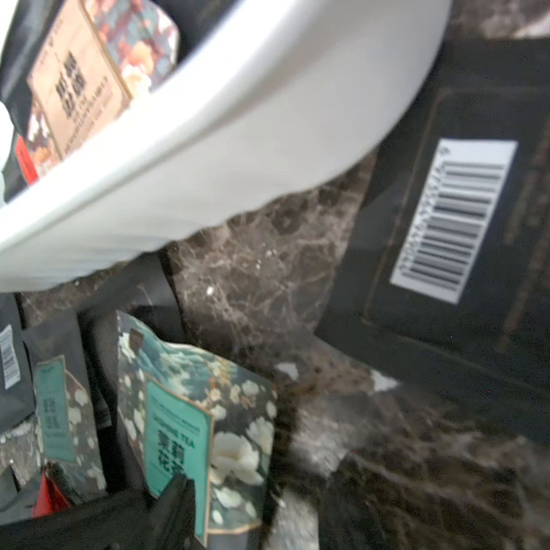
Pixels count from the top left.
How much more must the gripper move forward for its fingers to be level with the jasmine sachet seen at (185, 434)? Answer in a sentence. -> It's 0.7 inches.
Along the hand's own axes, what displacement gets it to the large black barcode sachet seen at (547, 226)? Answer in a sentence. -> It's 2.5 inches right, 2.7 inches up and 0.3 inches forward in the gripper's frame.
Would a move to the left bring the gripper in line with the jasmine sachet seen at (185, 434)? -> yep
